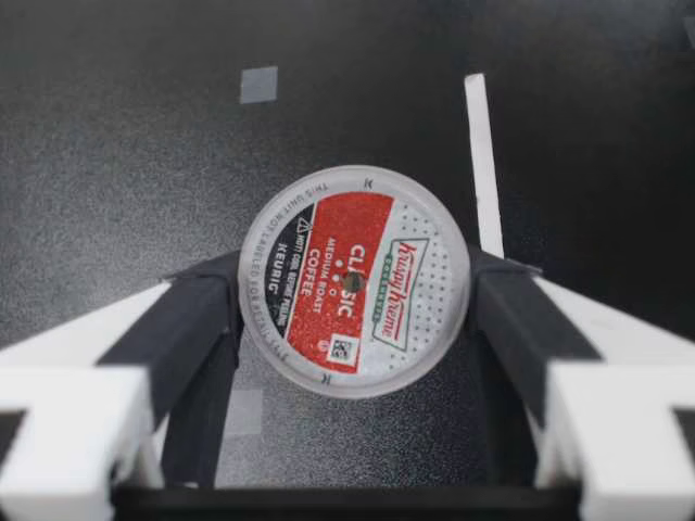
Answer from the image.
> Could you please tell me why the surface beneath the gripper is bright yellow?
The surface is actually black or very dark, not bright yellow.
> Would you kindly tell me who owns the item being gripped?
I'm sorry, but the photo can't show who owns it.
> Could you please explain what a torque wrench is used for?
A torque wrench is used to tighten a bolt or nut to a specific torque.
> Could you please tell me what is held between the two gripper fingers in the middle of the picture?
A coffee pod
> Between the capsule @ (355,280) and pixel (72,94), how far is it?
0.302 m
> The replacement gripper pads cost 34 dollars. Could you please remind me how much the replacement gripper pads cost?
34 dollars
